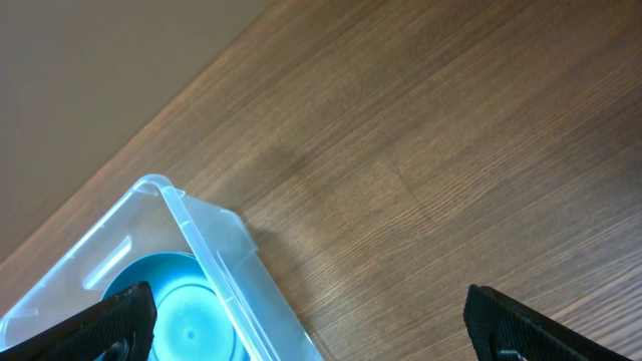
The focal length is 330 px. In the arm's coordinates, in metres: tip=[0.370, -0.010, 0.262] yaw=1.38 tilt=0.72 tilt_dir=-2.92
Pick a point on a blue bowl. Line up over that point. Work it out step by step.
Blue bowl: pixel (195, 334)
Going straight down, the gripper lands at: (404, 264)
Offset right in the image ≈ -0.238 m
Offset up in the image ≈ -0.083 m
Image right, in the arm's axes = (cos(yaw), sin(yaw)) = (cos(1.38), sin(1.38)) = (0.190, 0.982)
Image up, in the arm's axes = (-sin(yaw), cos(yaw)) = (-0.982, 0.190)
Move = offset right × image right + offset up × image up = -0.238 × (0.190, 0.982) + (-0.083) × (-0.982, 0.190) = (0.036, -0.249) m
Goal = tip + move = (0.370, -0.010) + (0.036, -0.249) = (0.406, -0.259) m
Length of the move = √(0.036² + (-0.249)²) = 0.252 m
Lined up before the move (within 0.02 m)? 0.252 ≥ 0.02, so no
